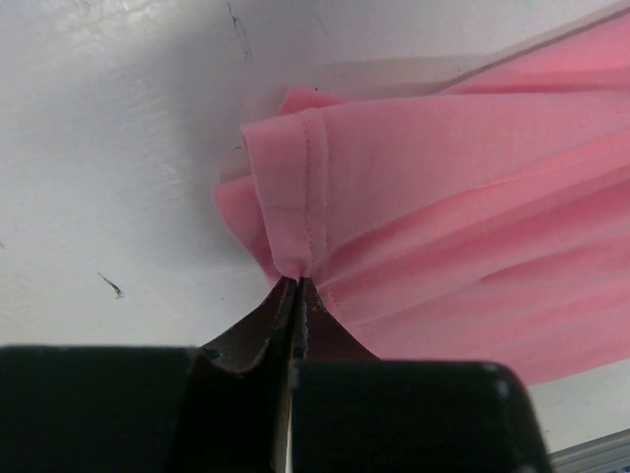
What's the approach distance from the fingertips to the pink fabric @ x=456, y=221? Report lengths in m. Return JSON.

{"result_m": 0.018}

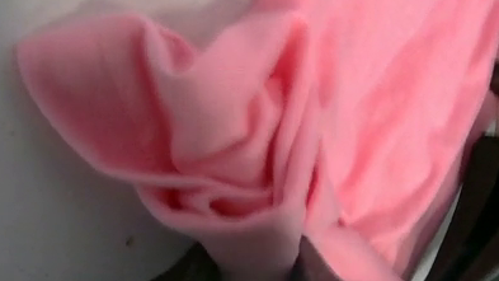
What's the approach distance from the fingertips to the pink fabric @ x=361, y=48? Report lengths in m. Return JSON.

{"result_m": 0.061}

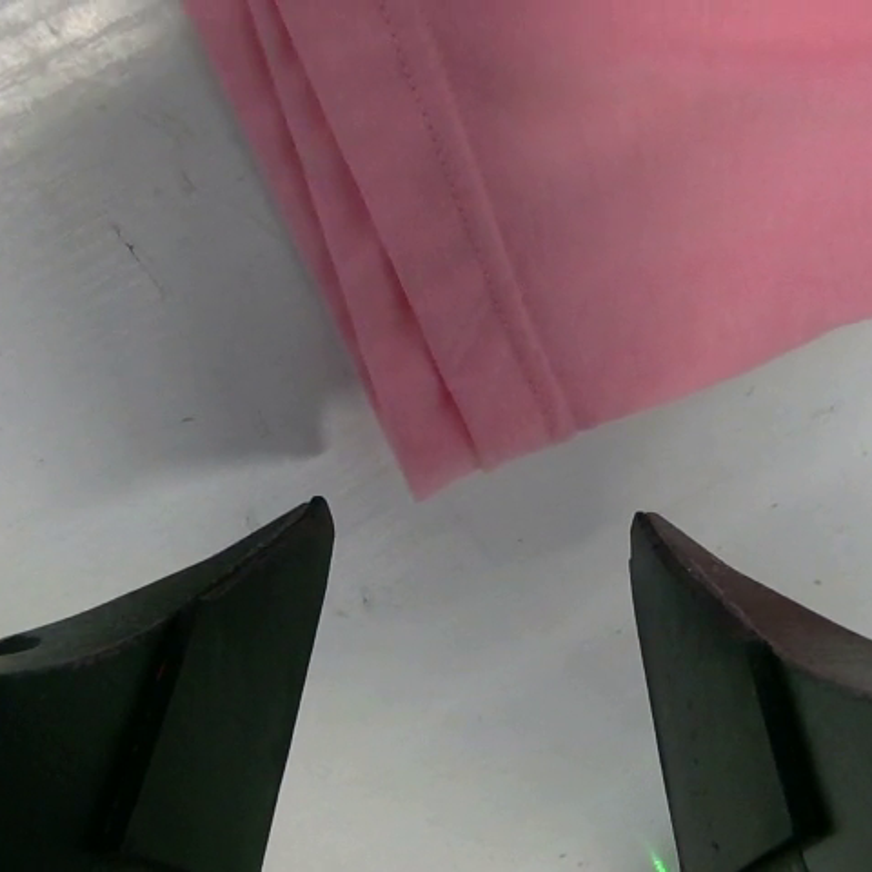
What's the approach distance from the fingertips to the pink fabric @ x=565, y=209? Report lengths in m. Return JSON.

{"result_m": 0.055}

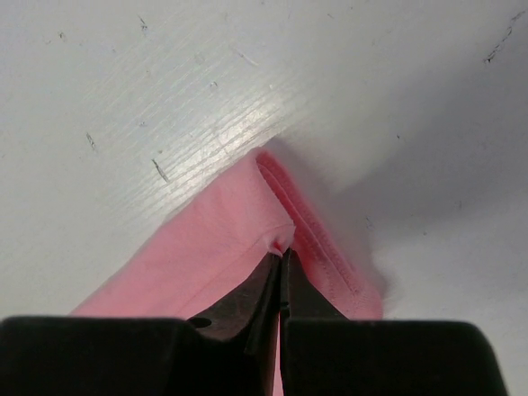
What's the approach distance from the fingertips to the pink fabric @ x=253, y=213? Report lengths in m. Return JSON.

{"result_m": 0.018}

